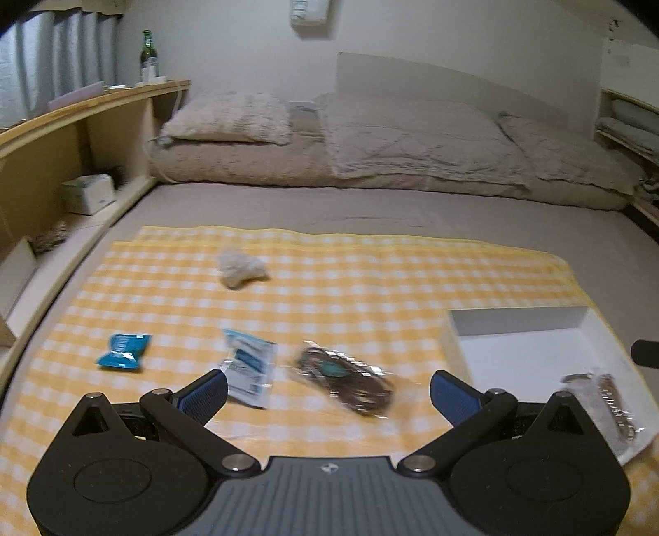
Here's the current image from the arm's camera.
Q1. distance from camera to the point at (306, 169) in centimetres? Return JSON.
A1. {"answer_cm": 76.9}

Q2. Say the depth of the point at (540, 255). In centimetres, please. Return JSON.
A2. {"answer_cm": 58.7}

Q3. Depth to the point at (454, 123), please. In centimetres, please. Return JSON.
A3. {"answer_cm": 85.3}

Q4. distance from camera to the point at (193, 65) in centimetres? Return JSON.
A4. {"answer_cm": 81.3}

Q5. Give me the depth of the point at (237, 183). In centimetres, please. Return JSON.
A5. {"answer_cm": 77.4}

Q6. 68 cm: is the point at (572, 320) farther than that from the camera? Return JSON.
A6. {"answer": false}

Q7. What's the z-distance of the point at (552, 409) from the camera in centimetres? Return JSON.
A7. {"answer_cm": 7.1}

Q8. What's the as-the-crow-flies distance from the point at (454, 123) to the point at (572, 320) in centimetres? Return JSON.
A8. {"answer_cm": 77.6}

